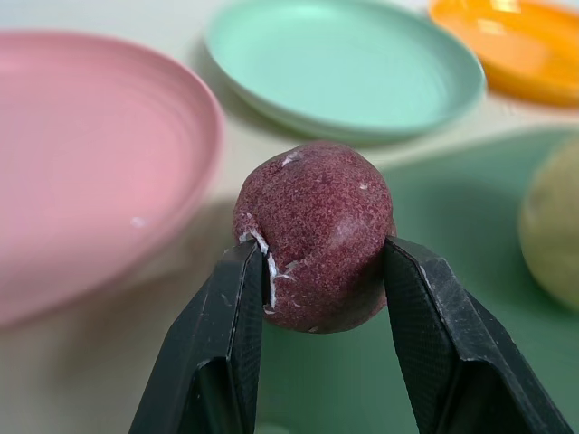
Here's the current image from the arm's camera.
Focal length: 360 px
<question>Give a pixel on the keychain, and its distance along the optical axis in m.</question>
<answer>Not in the image.</answer>
<question>how far away is the dark red round fruit from the camera in this shot
Report lengths in m.</question>
<answer>0.099</answer>
